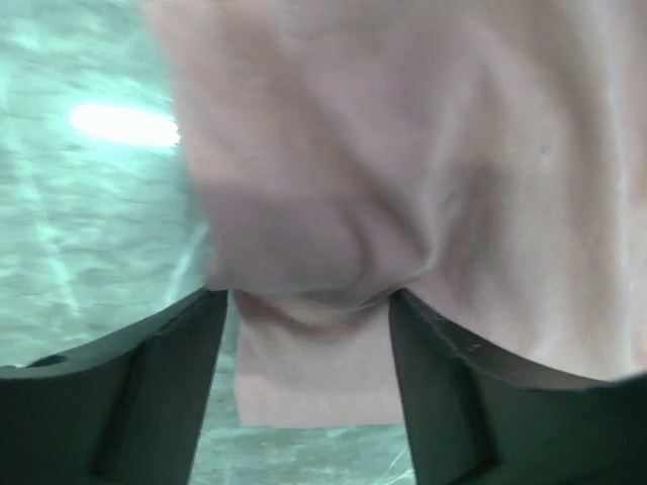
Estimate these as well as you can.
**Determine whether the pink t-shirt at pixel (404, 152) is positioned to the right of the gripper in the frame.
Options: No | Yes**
Yes

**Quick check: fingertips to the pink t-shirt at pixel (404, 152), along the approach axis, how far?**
0.014 m

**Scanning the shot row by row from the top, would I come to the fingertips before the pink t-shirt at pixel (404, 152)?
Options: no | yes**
no

